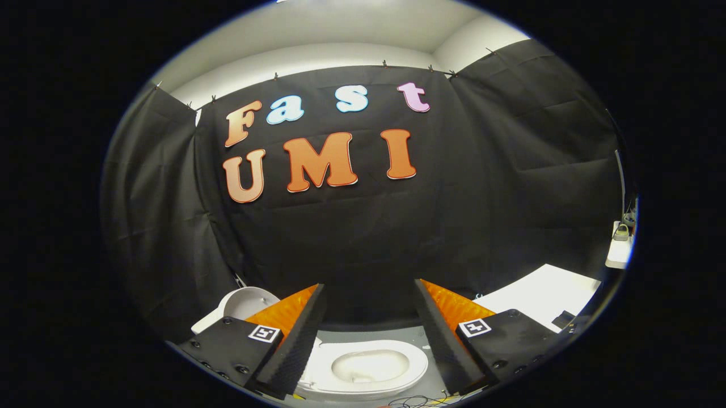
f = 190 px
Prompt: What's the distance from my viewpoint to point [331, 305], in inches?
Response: 43.9in

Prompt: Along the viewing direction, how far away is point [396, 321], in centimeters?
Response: 114.4cm

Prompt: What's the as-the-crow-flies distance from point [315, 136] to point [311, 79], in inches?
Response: 25.6in

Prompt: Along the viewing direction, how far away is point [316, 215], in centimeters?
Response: 100.9cm

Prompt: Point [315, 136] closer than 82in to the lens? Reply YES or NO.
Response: YES

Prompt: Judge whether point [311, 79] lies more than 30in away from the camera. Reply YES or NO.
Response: YES

